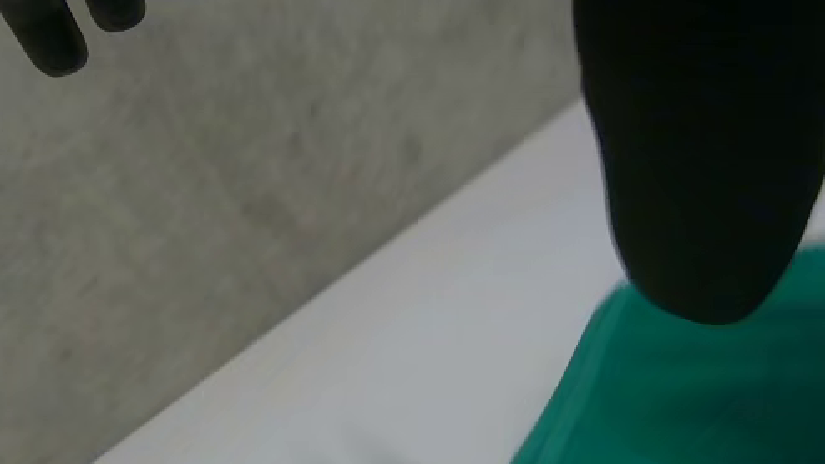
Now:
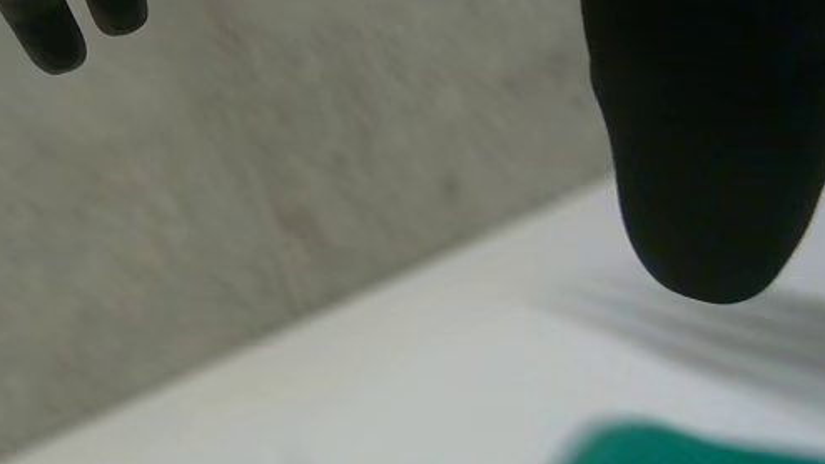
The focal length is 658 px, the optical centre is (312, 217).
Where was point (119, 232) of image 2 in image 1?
[82, 256]
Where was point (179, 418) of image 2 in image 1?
[182, 431]
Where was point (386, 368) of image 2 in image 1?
[384, 329]
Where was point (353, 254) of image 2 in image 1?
[327, 233]
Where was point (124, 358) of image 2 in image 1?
[114, 386]
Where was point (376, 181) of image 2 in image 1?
[335, 155]
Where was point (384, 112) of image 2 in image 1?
[329, 85]
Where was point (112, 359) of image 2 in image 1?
[102, 390]
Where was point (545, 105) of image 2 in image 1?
[485, 50]
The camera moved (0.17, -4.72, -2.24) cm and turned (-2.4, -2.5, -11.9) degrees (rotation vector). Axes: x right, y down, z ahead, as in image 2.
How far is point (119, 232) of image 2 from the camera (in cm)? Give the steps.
Same point in image 1: (82, 256)
Lens distortion: small
Corrected for the turn = (82, 256) rotated by (2.4, 2.5, 11.9) degrees = (113, 184)
Disparity in y = 184 − 232 = -48 px
Pixels from centre = 184 − 217 = -33 px
Depth = (focal length × move down − pixels from centre × move ahead) / disparity = (658 × (-4.72) − (-33) × (-2.24)) / (-48) = (-3105.76 − 73.92) / (-48) = -3179.68 / (-48) = 66.2 cm
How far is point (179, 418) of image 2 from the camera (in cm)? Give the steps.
Same point in image 1: (182, 431)
Lens distortion: small
Corrected for the turn = (182, 431) rotated by (2.4, 2.5, 11.9) degrees = (175, 372)
Disparity in y = 372 − 418 = -46 px
Pixels from centre = 372 − 217 = 155 px
Depth = (focal length × move down − pixels from centre × move ahead) / disparity = (658 × (-4.72) − 155 × (-2.24)) / (-46) = (-3105.76 − (-347.2)) / (-46) = -2758.56 / (-46) = 60.0 cm
